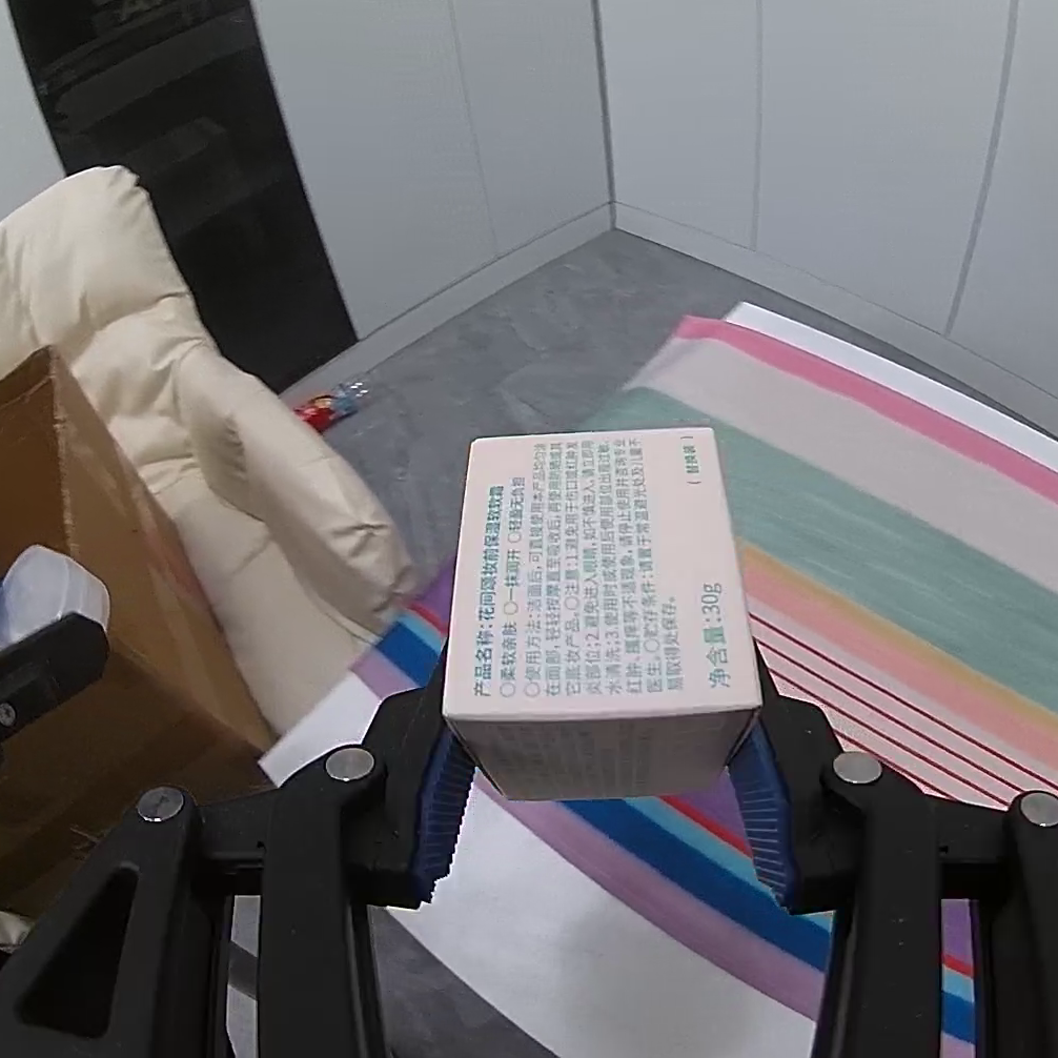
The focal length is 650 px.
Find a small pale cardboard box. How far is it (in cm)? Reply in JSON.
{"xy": [601, 655], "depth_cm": 8.3}
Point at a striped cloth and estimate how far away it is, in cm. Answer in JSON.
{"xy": [998, 617], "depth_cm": 34.3}
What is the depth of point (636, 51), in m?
1.193
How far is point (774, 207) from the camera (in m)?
1.223
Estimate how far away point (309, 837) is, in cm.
6.0
